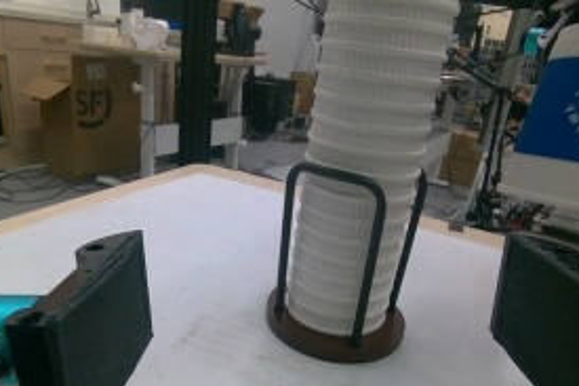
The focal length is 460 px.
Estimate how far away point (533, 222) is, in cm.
268.3
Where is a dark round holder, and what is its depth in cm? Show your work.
Pixel: (358, 349)
Endpoints: (329, 359), (358, 175)
Apparent size = √((358 − 329)² + (359 − 175)²) = 186 px
True size ≈ 12.5 cm
Depth = focal length × true size / apparent size = 460 × 12.5 / 186 = 30.9 cm
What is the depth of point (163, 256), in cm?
43.3
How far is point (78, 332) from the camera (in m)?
0.068
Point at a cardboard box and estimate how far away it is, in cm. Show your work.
Pixel: (89, 104)
Endpoints: (79, 55), (87, 175)
Apparent size = √((87 − 79)² + (175 − 55)²) = 120 px
True size ≈ 60.9 cm
Depth = focal length × true size / apparent size = 460 × 60.9 / 120 = 233.4 cm
